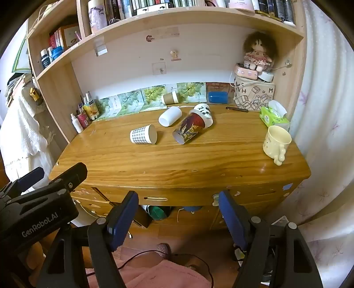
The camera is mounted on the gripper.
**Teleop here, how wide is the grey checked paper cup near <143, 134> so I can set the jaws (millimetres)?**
60 mm

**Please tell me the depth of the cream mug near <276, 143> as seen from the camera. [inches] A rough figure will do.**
13 in

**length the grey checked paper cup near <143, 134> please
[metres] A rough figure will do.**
0.10 m

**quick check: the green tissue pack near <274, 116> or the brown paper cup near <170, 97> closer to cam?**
The green tissue pack

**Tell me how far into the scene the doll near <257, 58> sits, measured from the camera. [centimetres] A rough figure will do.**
42 cm

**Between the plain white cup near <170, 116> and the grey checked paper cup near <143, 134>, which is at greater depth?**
The plain white cup

